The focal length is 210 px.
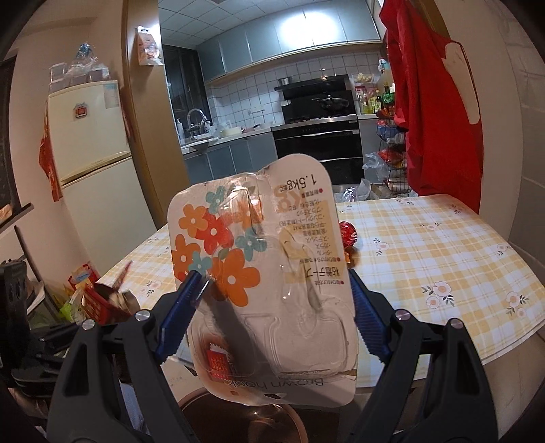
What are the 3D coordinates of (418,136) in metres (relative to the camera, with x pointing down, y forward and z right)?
(-0.270, 0.530, 0.476)

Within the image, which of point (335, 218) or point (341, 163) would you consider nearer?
point (335, 218)

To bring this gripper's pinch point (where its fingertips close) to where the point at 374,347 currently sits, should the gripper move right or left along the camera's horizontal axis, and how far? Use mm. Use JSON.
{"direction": "right", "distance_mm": 39}

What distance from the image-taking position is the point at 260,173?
0.116 m

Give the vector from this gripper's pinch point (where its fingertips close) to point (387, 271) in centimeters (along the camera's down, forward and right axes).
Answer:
(6.5, 22.1, 21.8)

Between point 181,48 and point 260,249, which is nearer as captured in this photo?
point 260,249

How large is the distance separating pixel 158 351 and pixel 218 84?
315.6cm

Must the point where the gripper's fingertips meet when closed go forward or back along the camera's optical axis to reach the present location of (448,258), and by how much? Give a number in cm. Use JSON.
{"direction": "forward", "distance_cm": 18.6}

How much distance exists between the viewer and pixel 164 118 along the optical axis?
1097 millimetres

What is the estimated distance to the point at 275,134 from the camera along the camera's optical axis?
2.096m

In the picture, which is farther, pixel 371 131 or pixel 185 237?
pixel 371 131

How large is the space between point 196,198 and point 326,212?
0.080 meters

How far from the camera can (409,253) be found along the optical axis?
37.5 cm

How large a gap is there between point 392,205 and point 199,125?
2241 mm

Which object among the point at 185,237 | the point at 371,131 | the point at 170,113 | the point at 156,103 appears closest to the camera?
the point at 185,237

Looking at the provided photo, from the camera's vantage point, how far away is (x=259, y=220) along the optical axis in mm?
112

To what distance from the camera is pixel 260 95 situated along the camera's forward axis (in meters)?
2.456

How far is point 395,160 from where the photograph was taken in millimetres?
1280

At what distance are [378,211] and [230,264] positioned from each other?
58.1 cm

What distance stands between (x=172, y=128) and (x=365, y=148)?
1.679 meters

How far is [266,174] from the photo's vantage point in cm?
11.4

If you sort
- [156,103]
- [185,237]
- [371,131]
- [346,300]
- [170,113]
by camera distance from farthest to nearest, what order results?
1. [371,131]
2. [170,113]
3. [156,103]
4. [185,237]
5. [346,300]

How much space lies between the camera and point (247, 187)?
0.118m

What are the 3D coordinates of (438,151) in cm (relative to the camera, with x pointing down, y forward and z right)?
(-21.8, 49.6, 53.7)

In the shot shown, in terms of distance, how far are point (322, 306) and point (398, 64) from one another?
2.844 feet

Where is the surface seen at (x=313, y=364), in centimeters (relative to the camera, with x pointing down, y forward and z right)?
(8.0, 9.4, 2.2)

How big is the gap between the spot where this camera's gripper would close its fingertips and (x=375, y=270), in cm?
31.1
